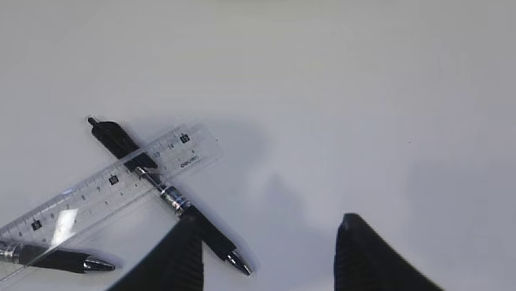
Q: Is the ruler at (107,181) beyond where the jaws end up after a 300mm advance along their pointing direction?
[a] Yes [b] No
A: [b] No
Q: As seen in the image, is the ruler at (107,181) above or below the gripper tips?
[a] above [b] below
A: [a] above
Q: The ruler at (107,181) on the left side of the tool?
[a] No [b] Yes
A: [b] Yes
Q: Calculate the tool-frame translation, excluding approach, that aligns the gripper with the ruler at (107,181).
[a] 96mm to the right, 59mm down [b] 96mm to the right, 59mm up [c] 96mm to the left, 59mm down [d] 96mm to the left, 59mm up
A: [c] 96mm to the left, 59mm down
